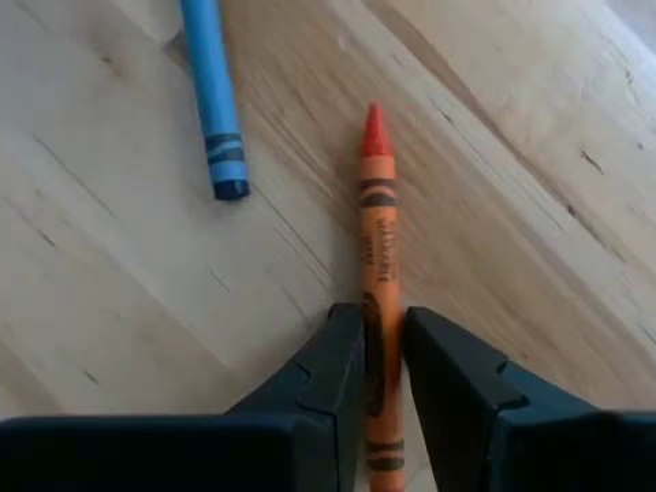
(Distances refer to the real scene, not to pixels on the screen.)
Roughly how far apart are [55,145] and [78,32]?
0.093ft

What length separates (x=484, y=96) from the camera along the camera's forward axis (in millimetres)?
110

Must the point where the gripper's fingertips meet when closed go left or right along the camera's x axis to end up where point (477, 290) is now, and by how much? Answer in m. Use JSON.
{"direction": "right", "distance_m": 0.022}

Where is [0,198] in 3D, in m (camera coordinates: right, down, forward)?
(-0.078, -0.011, 0.109)

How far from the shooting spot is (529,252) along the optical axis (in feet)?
0.359

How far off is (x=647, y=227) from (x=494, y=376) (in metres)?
0.074

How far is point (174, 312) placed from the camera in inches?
4.28

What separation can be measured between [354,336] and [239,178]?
0.046 m

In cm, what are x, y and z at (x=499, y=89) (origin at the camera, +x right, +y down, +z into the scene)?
(4.4, -4.0, 11.0)

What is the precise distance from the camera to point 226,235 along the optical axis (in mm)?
109

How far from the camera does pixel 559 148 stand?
4.33 inches

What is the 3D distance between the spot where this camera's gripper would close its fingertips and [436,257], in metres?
0.020

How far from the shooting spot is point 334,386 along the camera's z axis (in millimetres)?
66

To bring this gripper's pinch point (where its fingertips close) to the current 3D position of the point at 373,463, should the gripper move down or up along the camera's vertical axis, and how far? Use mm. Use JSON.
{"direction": "down", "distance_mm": 33}

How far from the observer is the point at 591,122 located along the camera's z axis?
110 millimetres

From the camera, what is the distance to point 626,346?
4.30 inches

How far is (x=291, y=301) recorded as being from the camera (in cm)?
10.9

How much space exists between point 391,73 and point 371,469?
0.097 metres

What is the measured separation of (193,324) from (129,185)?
0.122ft

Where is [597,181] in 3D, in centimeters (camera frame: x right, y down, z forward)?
(6.9, -1.7, 11.0)

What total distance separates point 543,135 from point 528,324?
0.048 m

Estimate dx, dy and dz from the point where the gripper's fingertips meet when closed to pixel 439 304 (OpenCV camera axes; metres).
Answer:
(0.012, -0.004, 0.001)
